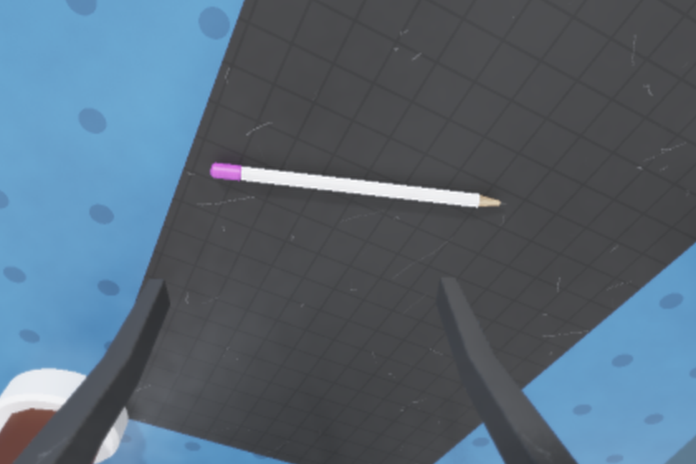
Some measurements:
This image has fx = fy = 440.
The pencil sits ninety-six millimetres from the gripper's fingertips.
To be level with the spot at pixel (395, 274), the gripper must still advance ninety-nine millimetres.
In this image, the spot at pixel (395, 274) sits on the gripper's right.
